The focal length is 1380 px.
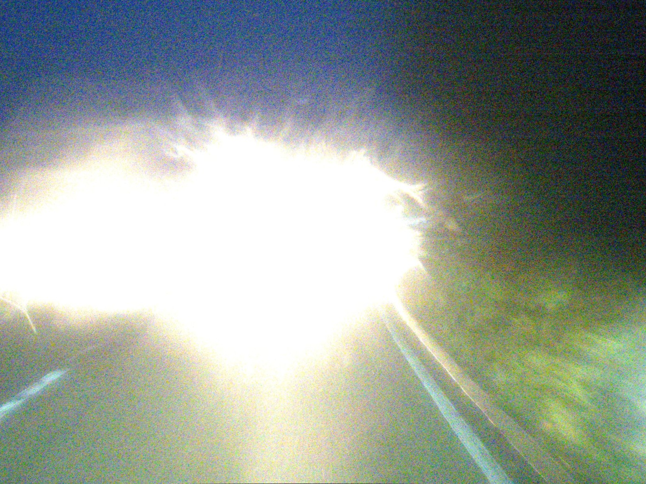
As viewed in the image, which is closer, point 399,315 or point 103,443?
point 103,443

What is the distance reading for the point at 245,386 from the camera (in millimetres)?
12332

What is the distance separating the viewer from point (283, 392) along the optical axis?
38.6ft

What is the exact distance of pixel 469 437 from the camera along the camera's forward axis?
972cm

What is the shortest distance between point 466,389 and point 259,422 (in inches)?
111

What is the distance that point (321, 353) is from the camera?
49.9 ft

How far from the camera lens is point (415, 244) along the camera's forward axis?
1900 inches

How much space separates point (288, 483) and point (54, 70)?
18.4m

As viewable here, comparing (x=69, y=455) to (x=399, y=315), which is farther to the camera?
(x=399, y=315)

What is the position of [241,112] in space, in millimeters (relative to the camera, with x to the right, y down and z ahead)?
(-3118, -4901, 52676)

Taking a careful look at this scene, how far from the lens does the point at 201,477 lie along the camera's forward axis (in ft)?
26.1

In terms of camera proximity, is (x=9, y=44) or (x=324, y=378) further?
(x=9, y=44)

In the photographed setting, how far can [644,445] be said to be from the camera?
740 cm

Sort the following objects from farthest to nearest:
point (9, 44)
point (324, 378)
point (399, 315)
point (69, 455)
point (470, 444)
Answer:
point (9, 44), point (399, 315), point (324, 378), point (470, 444), point (69, 455)

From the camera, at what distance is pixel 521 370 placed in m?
11.3

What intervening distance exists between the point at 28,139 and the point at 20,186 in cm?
87

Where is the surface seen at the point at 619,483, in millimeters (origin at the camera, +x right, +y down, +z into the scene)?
(1512, 1227, 7097)

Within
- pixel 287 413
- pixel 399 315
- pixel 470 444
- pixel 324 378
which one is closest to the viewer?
pixel 470 444

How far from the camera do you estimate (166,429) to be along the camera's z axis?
9.80 meters

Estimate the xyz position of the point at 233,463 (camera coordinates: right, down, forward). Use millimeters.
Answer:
(-544, 1334, 8365)

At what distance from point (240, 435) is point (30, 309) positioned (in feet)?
53.4

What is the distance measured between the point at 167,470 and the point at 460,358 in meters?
5.54

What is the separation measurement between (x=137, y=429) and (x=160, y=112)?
43.5 meters
